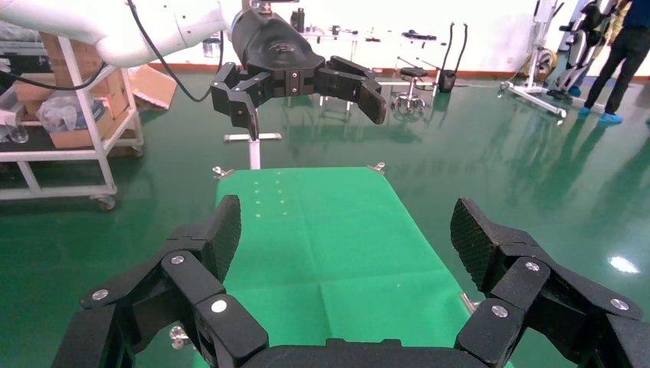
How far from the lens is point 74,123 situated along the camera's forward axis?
63.44 inches

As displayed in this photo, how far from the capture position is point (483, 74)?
442.1 cm
